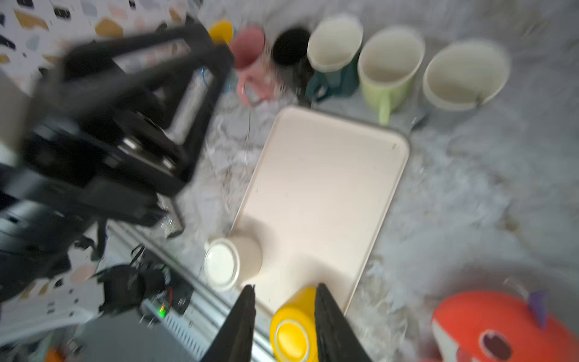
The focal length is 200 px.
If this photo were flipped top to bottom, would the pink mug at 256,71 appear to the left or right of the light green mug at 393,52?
Left.
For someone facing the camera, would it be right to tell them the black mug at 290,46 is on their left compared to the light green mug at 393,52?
No.
